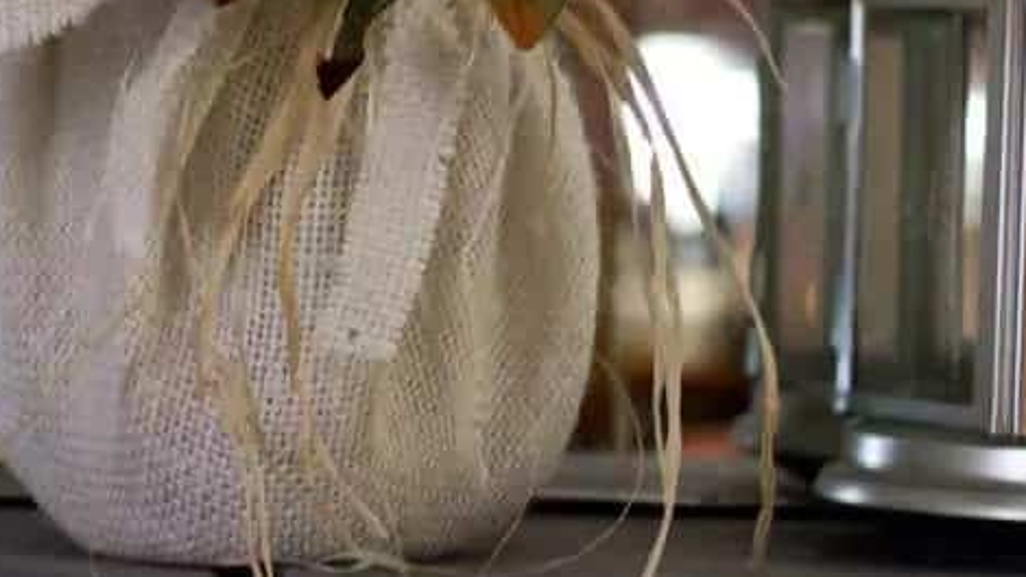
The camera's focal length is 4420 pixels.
distance camera the point at [12, 265]
Answer: 33.6in.
When you look at this photo, can you tell me which of the two, the point at [308, 352] or the lantern glass panel located at [922, 199], is positioned farther away from the camera that took it?
Answer: The lantern glass panel located at [922, 199] lies farther out.
Where along the depth axis is the point at [907, 248], counting from the camera?
Answer: It's about 37.2in away.
What distance is the point at [88, 265] from the camera at?
Answer: Around 32.9in.
Any idea how far the point at [88, 265] is from the lantern glass panel located at [922, 199]?
Answer: That's roughly 8.0in.
Measure the point at [907, 248] to the point at [308, 352], straight line.
Answer: 7.1in or so.
